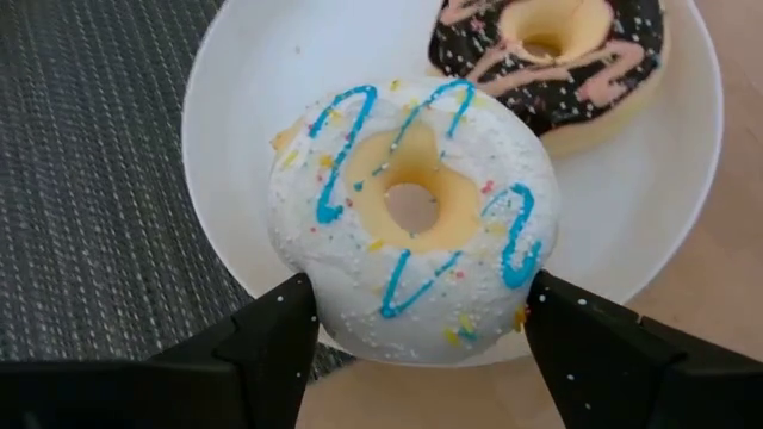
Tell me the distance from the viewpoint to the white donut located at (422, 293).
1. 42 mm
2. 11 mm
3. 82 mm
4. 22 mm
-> 3.
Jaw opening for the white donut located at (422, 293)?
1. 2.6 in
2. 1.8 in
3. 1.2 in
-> 1.
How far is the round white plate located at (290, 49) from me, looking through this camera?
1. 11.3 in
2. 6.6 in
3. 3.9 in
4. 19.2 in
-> 2.
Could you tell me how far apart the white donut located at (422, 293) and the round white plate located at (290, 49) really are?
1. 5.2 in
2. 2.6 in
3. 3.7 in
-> 1.
